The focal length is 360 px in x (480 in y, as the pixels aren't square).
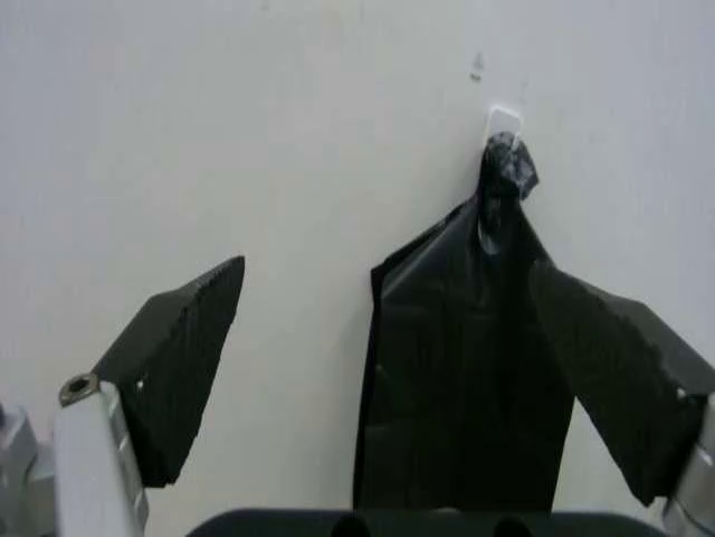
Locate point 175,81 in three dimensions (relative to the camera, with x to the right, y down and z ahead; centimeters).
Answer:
(-20.6, -16.4, 41.1)

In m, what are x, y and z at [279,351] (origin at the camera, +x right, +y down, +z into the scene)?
(-0.099, 0.079, 0.475)

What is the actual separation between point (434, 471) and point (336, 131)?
1.230ft

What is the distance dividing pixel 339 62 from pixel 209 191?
19.8 centimetres

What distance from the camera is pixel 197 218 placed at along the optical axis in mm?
435

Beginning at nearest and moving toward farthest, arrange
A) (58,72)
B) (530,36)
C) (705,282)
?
(58,72)
(530,36)
(705,282)

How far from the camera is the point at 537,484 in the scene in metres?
0.527

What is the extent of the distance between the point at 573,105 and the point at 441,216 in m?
0.228

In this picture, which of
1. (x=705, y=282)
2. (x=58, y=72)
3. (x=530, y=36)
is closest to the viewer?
(x=58, y=72)

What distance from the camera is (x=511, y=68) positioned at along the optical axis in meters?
0.485

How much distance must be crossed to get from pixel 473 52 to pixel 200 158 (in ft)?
1.185

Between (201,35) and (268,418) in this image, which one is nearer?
(201,35)

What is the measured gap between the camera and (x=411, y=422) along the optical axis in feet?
1.588

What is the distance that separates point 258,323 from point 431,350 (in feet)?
0.747

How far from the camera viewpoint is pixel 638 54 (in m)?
0.518

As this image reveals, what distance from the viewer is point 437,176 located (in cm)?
48.5

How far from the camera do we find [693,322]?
0.597m

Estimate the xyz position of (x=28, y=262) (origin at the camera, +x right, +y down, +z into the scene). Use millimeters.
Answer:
(-373, -8, 406)

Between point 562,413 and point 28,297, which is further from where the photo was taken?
point 562,413

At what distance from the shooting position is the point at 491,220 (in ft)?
1.578

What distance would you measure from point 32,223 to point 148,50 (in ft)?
0.640

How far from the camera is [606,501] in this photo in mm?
613

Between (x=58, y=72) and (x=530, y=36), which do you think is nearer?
(x=58, y=72)
